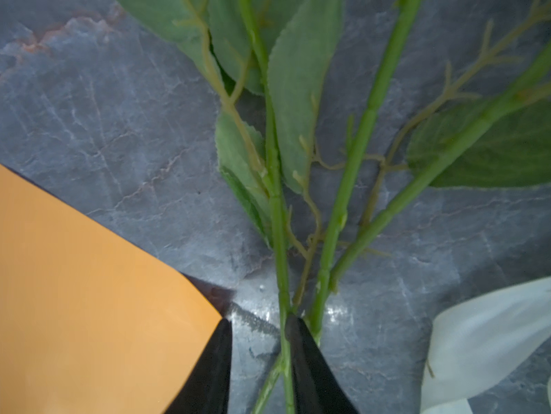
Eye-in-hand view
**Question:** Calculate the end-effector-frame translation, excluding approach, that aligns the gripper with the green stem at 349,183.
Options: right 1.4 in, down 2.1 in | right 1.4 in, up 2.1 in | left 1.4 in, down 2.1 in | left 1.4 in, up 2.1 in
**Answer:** right 1.4 in, up 2.1 in

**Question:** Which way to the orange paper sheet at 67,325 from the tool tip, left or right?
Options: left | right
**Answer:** left

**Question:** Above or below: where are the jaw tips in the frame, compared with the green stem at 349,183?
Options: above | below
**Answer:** below

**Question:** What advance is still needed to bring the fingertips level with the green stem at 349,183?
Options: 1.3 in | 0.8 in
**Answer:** 0.8 in

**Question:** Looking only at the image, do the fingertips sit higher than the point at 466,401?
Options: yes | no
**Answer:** yes

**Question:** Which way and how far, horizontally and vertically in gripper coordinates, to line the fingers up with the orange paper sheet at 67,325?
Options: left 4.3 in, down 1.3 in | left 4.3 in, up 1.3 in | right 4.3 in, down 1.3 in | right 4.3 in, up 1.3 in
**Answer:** left 4.3 in, down 1.3 in

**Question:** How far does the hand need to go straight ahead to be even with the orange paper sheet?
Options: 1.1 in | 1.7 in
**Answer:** 1.1 in

